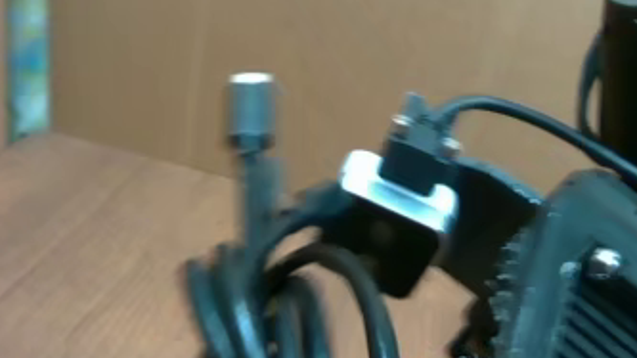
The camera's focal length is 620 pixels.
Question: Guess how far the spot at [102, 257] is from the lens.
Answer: Around 73.2 cm.

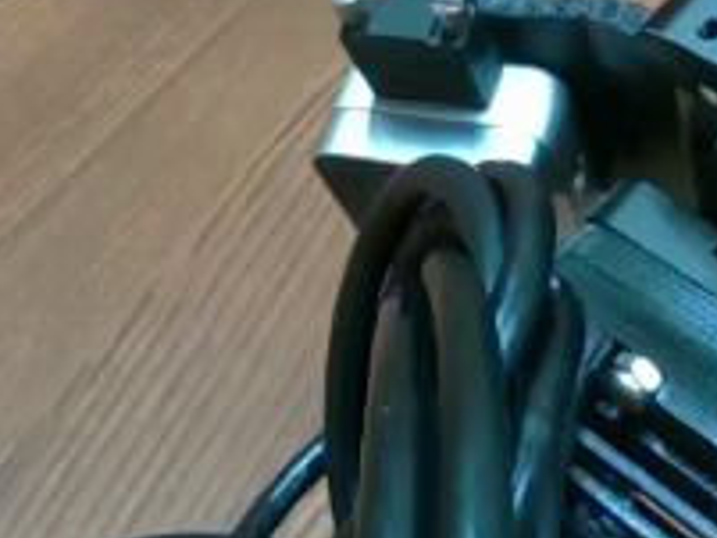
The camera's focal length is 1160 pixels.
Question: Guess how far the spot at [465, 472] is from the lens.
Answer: Around 8.3 cm.

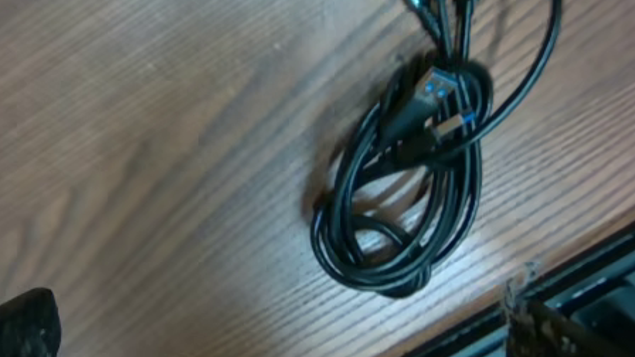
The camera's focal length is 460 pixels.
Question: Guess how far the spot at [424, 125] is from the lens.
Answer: Around 19.7 cm.

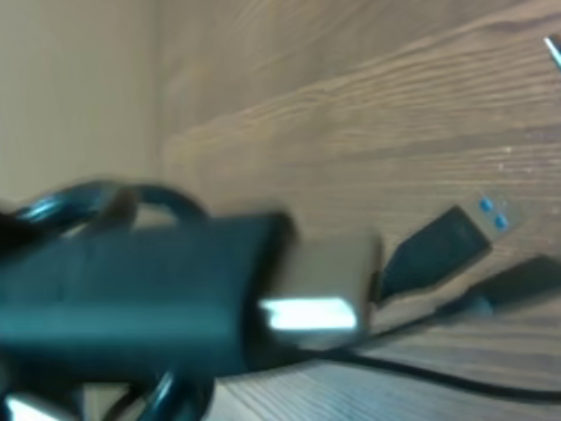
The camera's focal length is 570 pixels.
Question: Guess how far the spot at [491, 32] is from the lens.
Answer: Around 37.9 cm.

